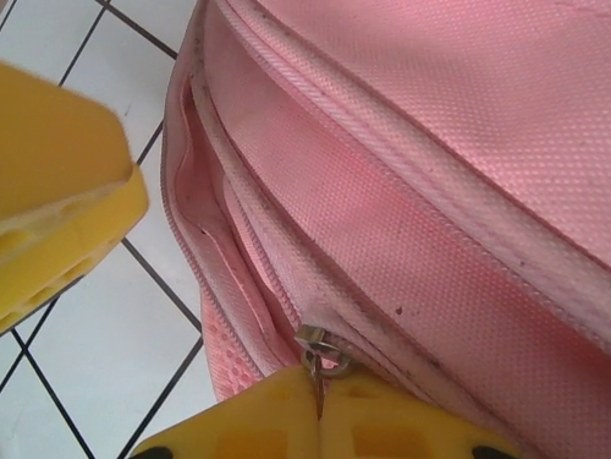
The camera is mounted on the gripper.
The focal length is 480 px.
From the look of it, pixel <168, 287> is 25.3 centimeters from the camera.
The camera is separated from pixel <98, 12> by 31.1 centimeters.
Pixel <69, 200> is at a depth of 8.3 centimeters.
